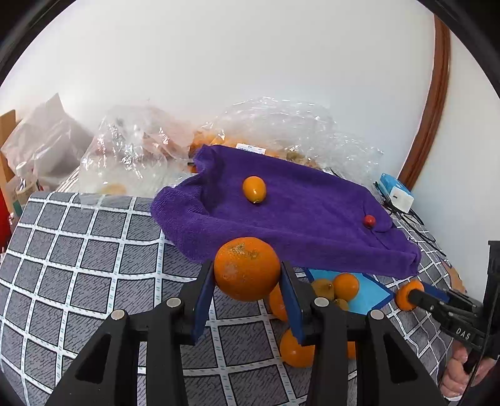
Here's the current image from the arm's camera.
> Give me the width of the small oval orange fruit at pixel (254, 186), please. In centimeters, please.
approximately 3.0 centimeters
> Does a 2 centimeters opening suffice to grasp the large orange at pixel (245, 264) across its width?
no
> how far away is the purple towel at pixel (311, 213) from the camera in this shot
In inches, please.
approximately 10.9 inches
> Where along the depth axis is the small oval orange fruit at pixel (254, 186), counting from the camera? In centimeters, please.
approximately 24.6 centimeters
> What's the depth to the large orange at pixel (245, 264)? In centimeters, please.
approximately 10.0 centimeters
